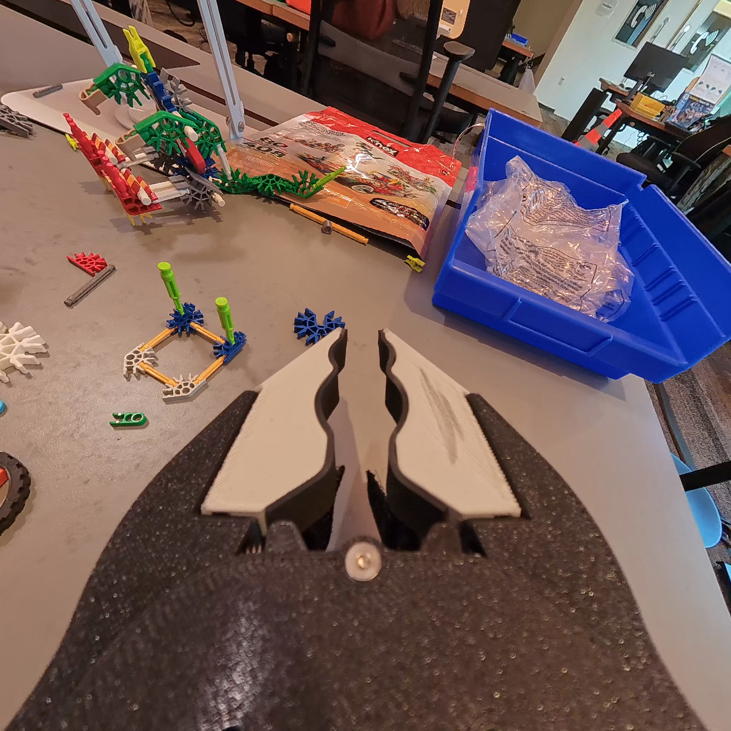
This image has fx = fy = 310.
Tell me if the blue snowflake connector @ (312, 323) is nearer to the camera than 19 inches.
1: Yes
2: No
Answer:
1
What's the distance to the blue bin @ (585, 340) from the camera position?
1: 4.9 inches
2: 18.5 inches
3: 9.5 inches
4: 2.5 inches
Answer:
3
How far away does the spot at pixel (707, 321) sit from the point where this was shot?
1: 34.1 inches
2: 9.1 inches
3: 17.6 inches
4: 66.0 inches
Answer:
2
Between the spot at pixel (672, 341) and the spot at pixel (41, 261), which is further from where the shot was taken?
1: the spot at pixel (41, 261)
2: the spot at pixel (672, 341)
Answer:
2
In this image, which is closer: the spot at pixel (714, 630) or the spot at pixel (322, 561)?
1: the spot at pixel (322, 561)
2: the spot at pixel (714, 630)
Answer:
1
Please report the distance between the lens and the spot at pixel (197, 236).
1: 38.1 inches
2: 9.9 inches
3: 19.4 inches
4: 74.7 inches
Answer:
2
